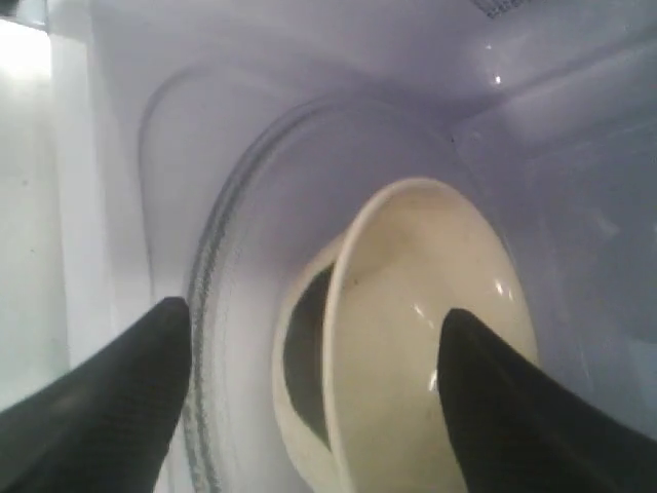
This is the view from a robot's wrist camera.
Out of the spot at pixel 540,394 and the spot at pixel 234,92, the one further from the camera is the spot at pixel 234,92.
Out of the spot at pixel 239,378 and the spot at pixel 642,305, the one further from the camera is the spot at pixel 642,305.
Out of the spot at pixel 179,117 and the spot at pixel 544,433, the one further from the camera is the spot at pixel 179,117.
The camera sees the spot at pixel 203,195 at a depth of 8 in.
